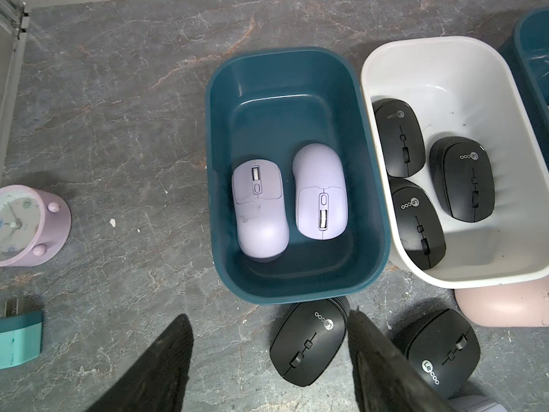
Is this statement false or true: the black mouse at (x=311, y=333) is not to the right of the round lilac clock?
false
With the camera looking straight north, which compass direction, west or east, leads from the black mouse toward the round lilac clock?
west
